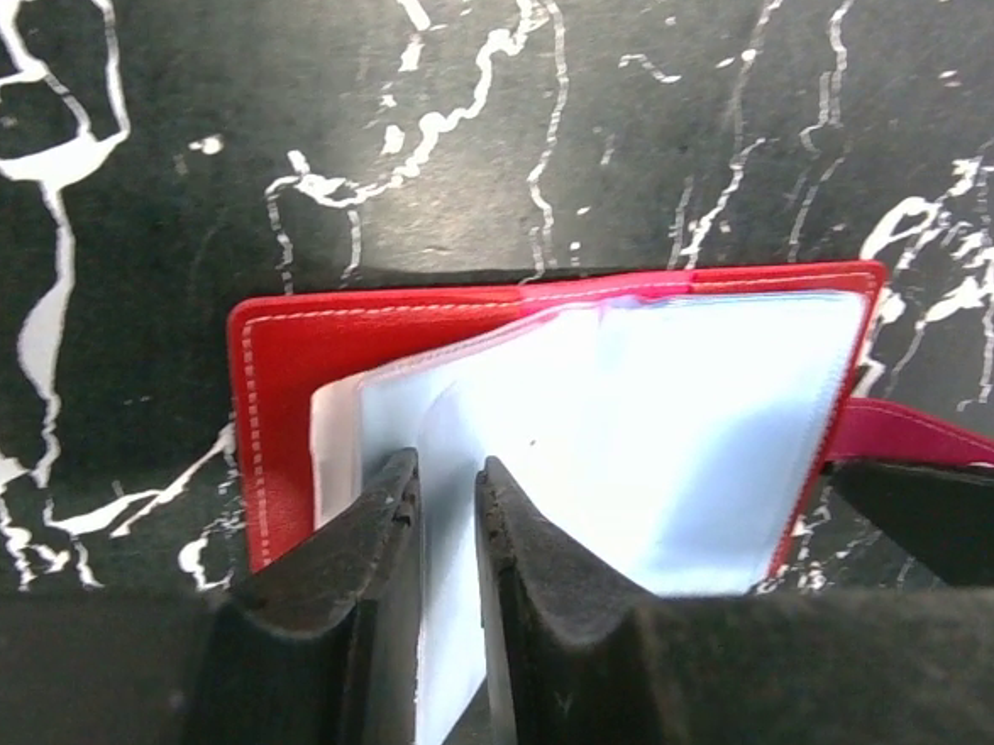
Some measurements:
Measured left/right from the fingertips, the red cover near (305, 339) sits 2.8 centimetres left.
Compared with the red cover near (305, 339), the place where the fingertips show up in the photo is lower.
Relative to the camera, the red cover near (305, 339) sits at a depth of 14.5 centimetres.
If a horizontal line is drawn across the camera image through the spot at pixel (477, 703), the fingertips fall above it.
